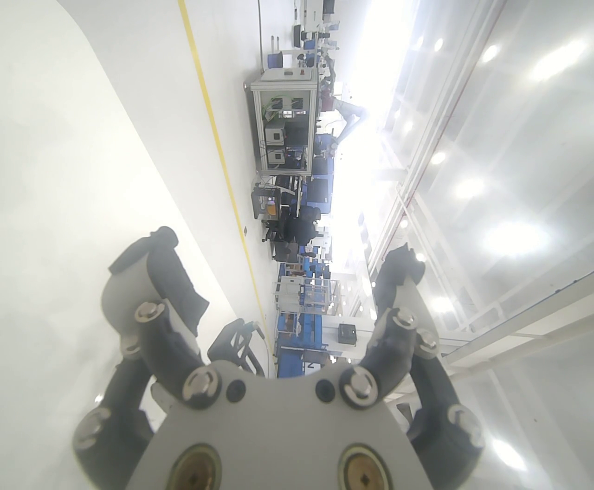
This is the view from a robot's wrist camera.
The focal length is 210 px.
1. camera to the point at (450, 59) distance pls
Close to 4.60 metres.
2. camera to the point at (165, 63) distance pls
Close to 1.24 metres.
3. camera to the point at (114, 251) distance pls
Close to 0.32 metres.
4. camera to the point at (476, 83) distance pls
Close to 4.14 metres.
